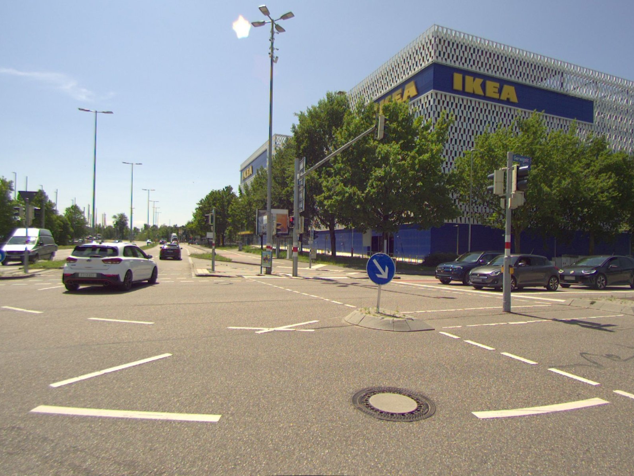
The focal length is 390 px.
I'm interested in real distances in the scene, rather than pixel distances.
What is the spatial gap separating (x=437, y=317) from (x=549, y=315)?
2585mm

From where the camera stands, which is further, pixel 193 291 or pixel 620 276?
pixel 620 276

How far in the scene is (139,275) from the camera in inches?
524

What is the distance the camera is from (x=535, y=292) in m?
13.4

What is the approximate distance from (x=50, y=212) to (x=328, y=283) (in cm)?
8094

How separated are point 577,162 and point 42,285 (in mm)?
45454

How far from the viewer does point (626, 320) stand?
8100 mm

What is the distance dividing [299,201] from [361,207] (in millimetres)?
14614

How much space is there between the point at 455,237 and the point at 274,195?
25097 millimetres

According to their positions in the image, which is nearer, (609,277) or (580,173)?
(609,277)

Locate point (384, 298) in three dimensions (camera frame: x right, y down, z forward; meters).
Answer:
(1.89, 1.61, 10.92)

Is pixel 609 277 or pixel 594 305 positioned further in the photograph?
pixel 609 277

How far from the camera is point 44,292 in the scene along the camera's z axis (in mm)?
10708

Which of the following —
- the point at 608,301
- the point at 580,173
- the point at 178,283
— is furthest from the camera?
the point at 580,173

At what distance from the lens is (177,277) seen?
1678 centimetres

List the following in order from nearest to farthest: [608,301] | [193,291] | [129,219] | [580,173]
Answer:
[608,301] → [193,291] → [580,173] → [129,219]

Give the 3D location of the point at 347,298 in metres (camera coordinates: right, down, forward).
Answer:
(0.83, 1.59, 10.72)

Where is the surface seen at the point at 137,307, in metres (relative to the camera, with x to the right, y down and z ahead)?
(-3.96, 1.47, 8.51)

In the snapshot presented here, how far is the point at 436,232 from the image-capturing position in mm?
50581

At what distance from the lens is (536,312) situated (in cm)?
859

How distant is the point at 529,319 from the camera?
308 inches

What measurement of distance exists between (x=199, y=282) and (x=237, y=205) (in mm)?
55184

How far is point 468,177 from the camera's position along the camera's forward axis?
3379 cm
